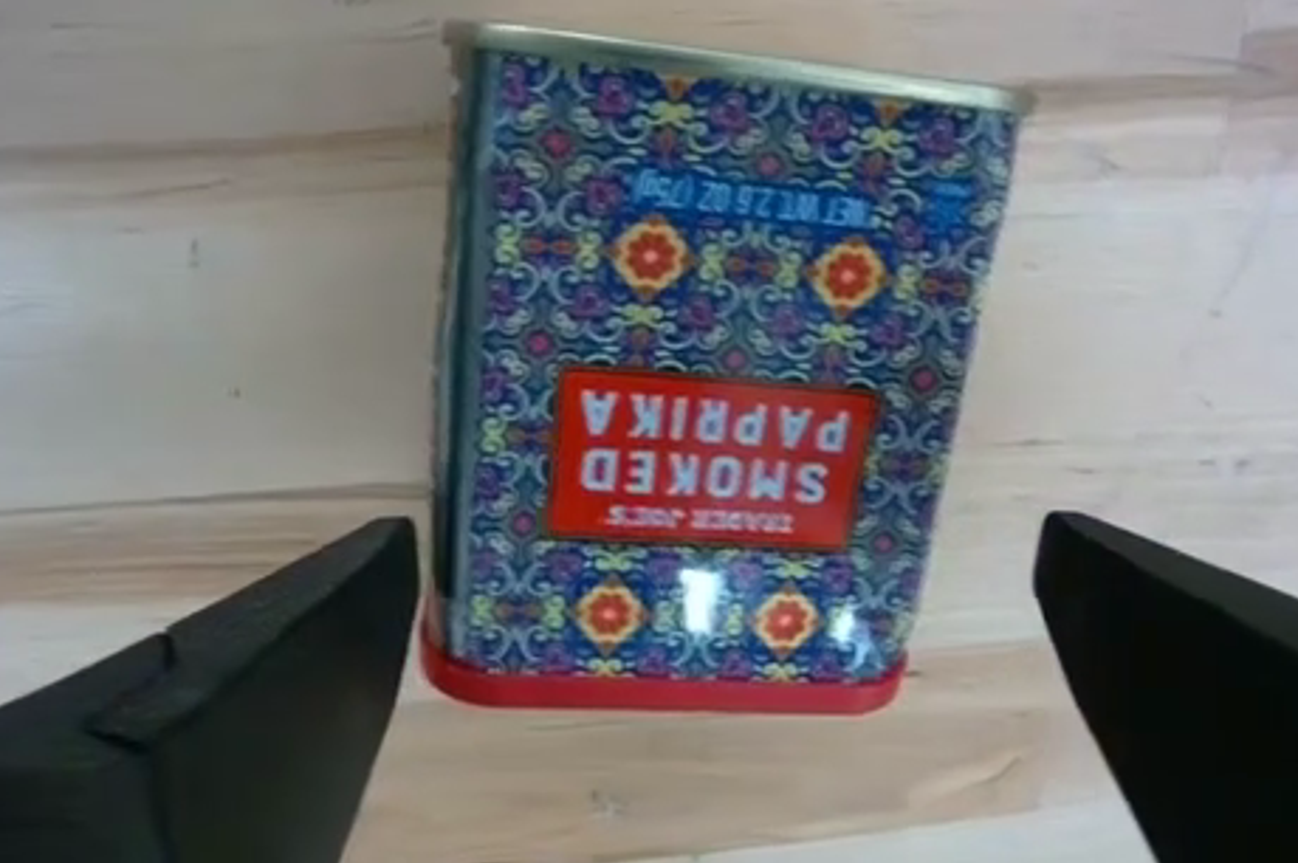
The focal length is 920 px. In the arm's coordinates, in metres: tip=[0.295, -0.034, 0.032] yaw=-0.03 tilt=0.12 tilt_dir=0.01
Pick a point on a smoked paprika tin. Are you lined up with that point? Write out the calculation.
Smoked paprika tin: pixel (709, 368)
Going straight down, the gripper lands at: (717, 519)
Error right in the image ≈ -0.002 m
Error up in the image ≈ 0.020 m
Image right, in the arm's axes = (cos(yaw), sin(yaw)) = (cos(-0.03), sin(-0.03)) = (1.000, -0.030)
Image up, in the arm's axes = (-sin(yaw), cos(yaw)) = (0.030, 1.000)
Move = error right × image right + error up × image up = -0.002 × (1.000, -0.030) + 0.020 × (0.030, 1.000) = (-0.001, 0.020) m
Target = tip + move = (0.295, -0.034) + (-0.001, 0.020) = (0.294, -0.014) m
Distance to move = √((-0.001)² + 0.020²) = 0.02002 m
Lined up (within 0.02 m)? 0.02002 ≥ 0.02, so no
